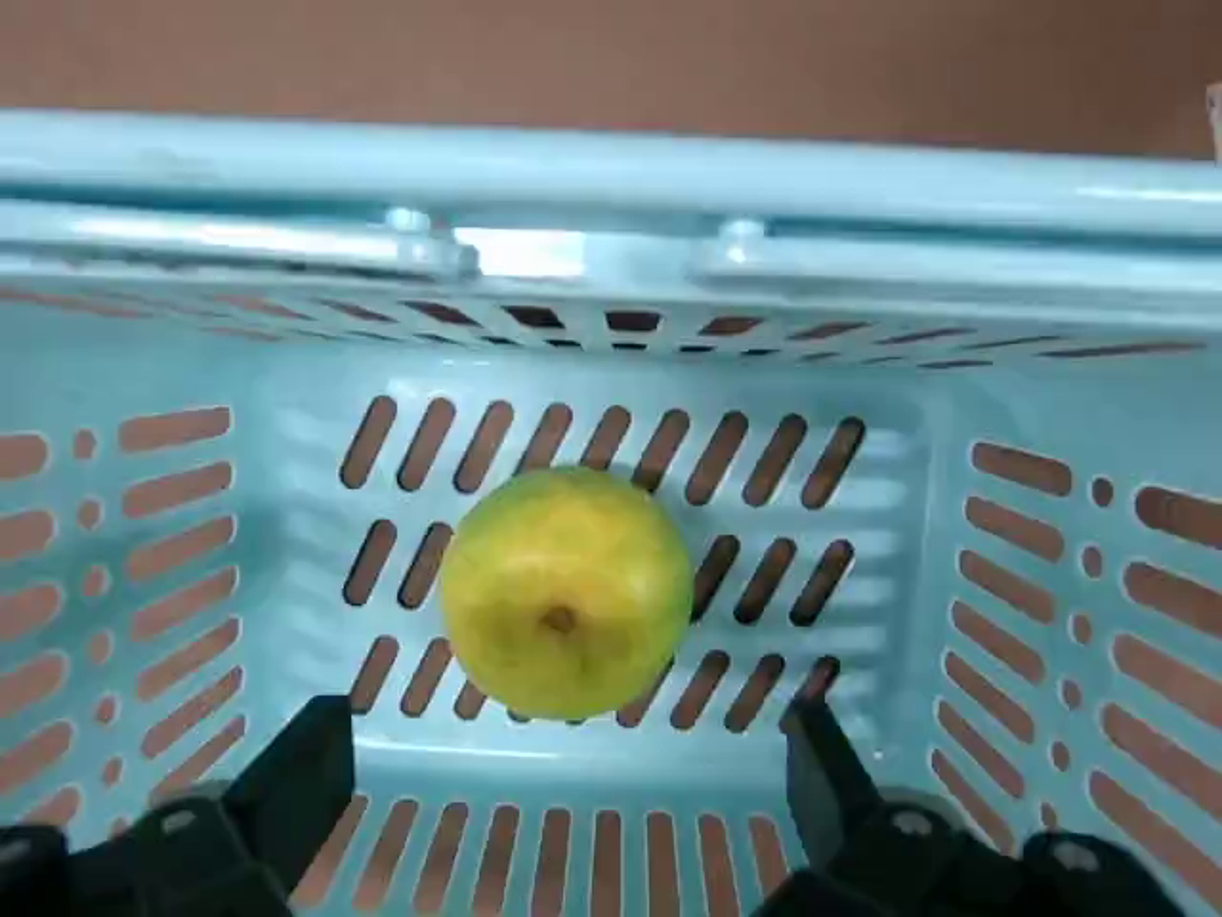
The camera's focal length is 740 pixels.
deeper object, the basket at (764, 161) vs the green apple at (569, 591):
green apple
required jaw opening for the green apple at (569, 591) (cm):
7.9
